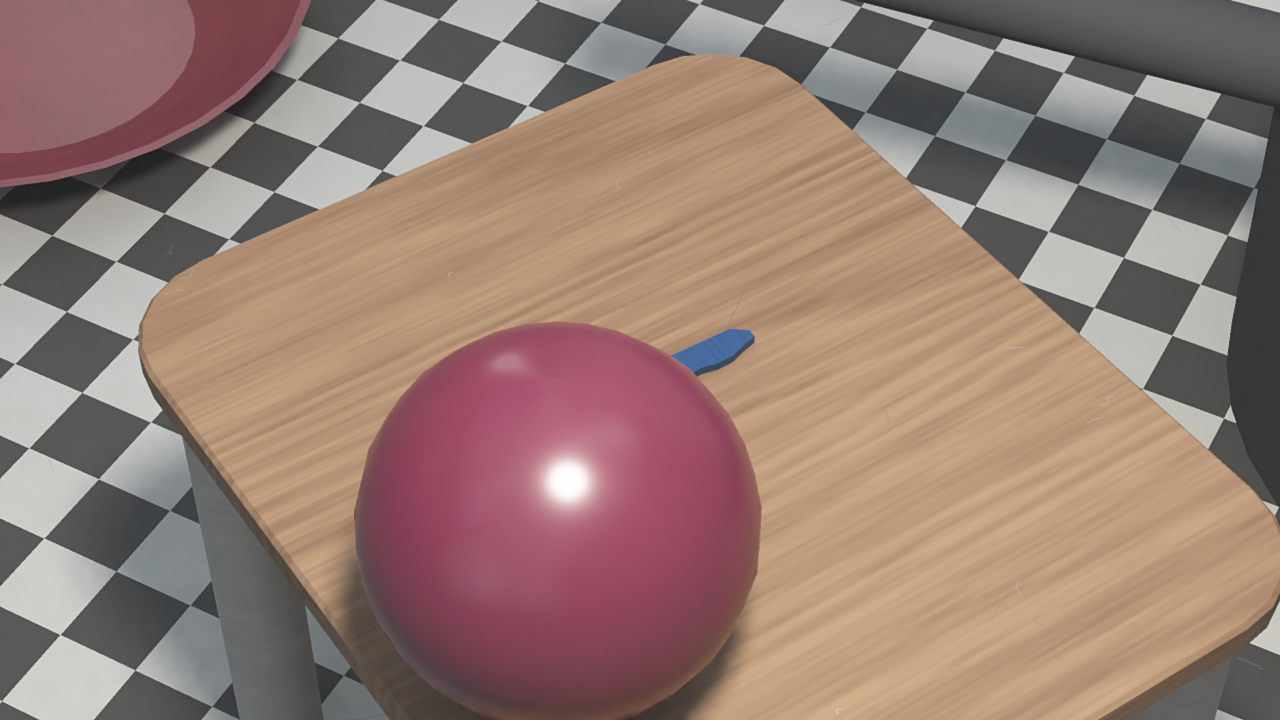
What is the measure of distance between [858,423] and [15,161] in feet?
1.12

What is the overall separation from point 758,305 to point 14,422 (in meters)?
0.25

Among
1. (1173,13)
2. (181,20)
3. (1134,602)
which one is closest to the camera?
(1134,602)

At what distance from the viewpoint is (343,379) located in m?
0.48

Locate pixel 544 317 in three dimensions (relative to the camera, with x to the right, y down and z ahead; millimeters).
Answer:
(-19, -8, 489)

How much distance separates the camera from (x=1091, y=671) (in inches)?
16.89

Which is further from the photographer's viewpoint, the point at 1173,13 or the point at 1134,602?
the point at 1173,13

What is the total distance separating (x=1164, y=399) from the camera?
2.171 ft

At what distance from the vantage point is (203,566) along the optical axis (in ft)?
2.05

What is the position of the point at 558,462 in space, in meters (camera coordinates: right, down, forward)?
(-0.012, 0.016, 0.378)

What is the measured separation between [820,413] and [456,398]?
10.4cm

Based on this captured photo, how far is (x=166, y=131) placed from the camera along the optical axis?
70.7cm

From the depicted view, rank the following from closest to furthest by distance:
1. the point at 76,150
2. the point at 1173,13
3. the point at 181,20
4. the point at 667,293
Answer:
the point at 667,293 < the point at 1173,13 < the point at 76,150 < the point at 181,20

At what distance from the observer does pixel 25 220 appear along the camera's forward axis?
71.2 cm

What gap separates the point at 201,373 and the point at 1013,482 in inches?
6.14

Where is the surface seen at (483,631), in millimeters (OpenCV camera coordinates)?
(-24, 42, 381)

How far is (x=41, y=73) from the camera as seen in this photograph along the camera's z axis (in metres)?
0.75

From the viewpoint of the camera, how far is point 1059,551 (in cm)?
44.8

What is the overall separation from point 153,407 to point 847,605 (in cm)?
27.9

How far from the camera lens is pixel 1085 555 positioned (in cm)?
44.7

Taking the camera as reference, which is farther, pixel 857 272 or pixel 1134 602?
pixel 857 272

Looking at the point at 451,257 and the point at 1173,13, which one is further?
the point at 1173,13

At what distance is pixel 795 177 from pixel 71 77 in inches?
12.32
